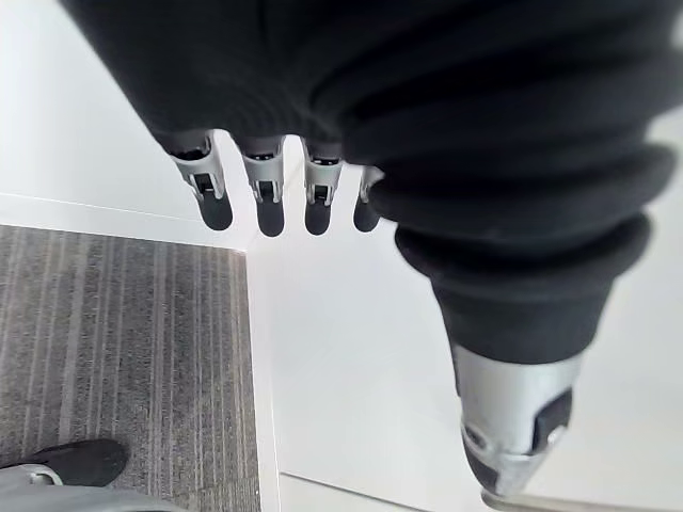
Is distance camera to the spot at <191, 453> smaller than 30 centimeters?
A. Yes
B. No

B. No

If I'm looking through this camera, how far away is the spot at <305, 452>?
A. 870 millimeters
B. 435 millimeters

B. 435 millimeters

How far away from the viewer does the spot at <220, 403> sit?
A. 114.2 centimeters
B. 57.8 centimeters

B. 57.8 centimeters

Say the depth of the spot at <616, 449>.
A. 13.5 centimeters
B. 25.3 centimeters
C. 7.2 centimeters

A. 13.5 centimeters

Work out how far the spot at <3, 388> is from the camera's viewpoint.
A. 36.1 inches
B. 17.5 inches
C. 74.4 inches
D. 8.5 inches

B. 17.5 inches

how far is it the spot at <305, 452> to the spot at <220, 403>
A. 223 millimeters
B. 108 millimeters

A. 223 millimeters

